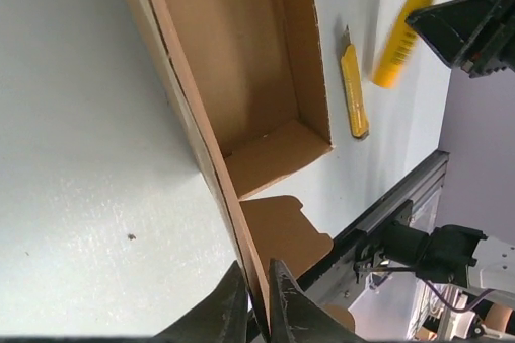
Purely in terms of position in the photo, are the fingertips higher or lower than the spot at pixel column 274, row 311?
higher

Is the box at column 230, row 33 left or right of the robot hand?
left

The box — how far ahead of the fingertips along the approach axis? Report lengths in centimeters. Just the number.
18.6

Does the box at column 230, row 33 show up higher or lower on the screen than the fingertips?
higher

